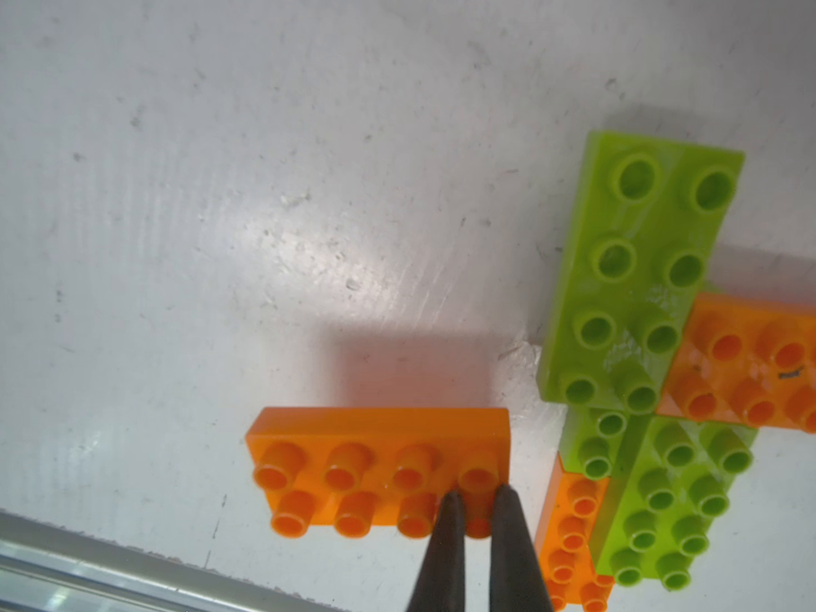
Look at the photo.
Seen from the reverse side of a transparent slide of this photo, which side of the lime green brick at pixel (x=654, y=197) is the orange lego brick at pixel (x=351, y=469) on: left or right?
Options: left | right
right

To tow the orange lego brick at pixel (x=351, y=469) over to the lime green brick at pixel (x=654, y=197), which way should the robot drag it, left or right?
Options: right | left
right

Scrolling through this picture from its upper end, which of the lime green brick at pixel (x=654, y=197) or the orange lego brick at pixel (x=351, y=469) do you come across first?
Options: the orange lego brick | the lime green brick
the lime green brick

